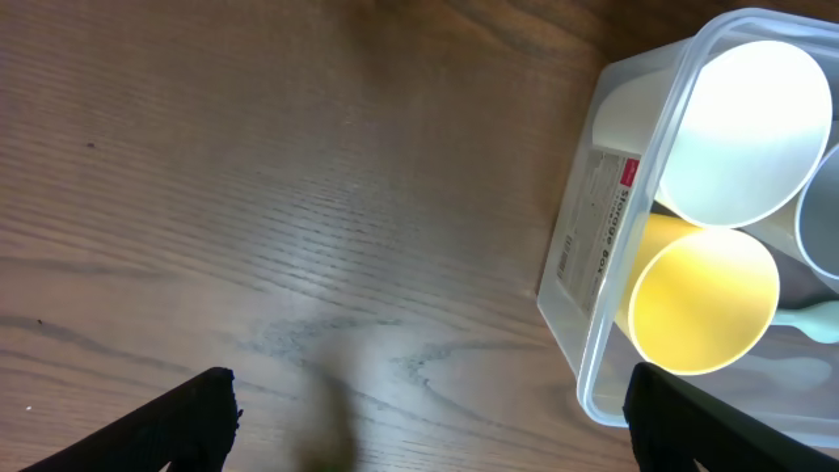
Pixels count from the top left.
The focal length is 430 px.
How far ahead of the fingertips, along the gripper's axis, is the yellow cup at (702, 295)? The approach depth from the fingertips to the yellow cup at (702, 295) is about 12.3 cm.
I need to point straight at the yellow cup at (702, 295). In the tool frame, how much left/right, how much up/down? Aligning the claw with the yellow cup at (702, 295) in the tool frame takes 15.3 cm to the right and 5.8 cm down.
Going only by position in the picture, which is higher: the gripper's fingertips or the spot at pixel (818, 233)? In the picture, the spot at pixel (818, 233) appears higher than the gripper's fingertips.
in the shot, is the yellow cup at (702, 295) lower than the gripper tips No.
